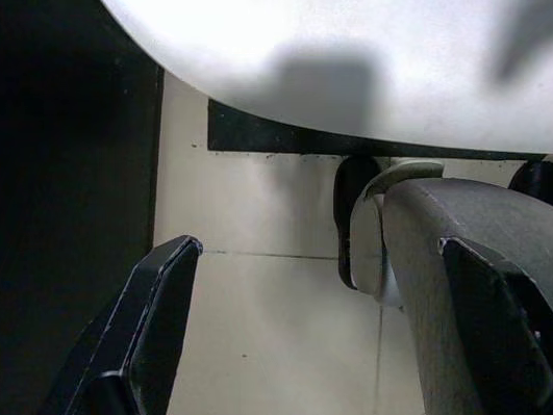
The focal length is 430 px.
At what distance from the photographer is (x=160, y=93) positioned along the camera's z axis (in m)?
0.856

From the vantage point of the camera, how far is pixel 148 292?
0.082m

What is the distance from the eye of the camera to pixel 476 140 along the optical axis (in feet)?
0.656

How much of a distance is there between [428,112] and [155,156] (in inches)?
28.58

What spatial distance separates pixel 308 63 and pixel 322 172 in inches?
27.06

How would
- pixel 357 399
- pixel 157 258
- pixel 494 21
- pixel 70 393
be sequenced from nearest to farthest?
1. pixel 70 393
2. pixel 157 258
3. pixel 494 21
4. pixel 357 399

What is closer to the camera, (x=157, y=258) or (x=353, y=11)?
(x=157, y=258)

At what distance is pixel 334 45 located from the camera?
0.566 feet

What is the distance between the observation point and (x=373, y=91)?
0.183 meters

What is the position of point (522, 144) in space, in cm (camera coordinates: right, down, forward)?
(12.1, -3.1, 20.3)

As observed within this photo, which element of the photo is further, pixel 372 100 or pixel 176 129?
pixel 176 129

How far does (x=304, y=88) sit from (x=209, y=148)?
0.738 meters

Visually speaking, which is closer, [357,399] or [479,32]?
[479,32]

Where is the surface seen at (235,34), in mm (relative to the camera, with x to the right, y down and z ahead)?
(-17, -71, 174)

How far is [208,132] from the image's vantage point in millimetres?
901

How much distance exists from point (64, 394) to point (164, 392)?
0.076 ft

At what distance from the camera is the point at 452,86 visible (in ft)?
0.580

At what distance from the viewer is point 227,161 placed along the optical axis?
89.3cm

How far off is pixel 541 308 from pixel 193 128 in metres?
0.875

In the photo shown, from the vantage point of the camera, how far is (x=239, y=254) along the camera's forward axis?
908 millimetres

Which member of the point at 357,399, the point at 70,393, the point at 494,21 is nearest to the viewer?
the point at 70,393

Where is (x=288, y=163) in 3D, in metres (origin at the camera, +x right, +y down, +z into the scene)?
(0.026, -0.090, 0.871)
